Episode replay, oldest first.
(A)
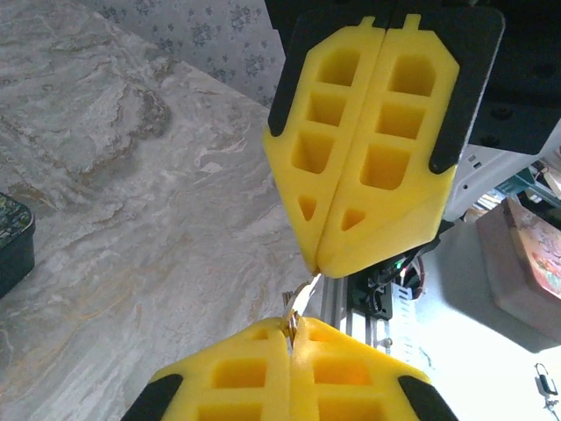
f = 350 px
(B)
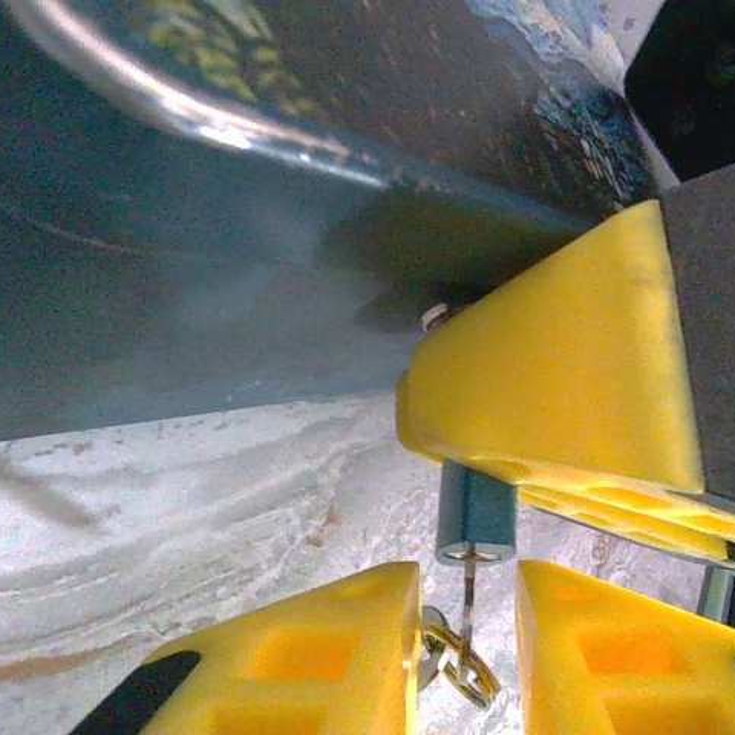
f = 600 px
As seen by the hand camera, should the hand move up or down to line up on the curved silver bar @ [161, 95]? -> up
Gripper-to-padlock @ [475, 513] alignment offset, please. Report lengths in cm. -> 0.1 to the right, 1.4 up
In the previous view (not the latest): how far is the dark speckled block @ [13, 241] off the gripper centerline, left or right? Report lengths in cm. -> 20.4 to the left
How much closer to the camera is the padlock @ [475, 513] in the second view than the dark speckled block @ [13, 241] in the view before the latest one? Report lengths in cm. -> 16.3
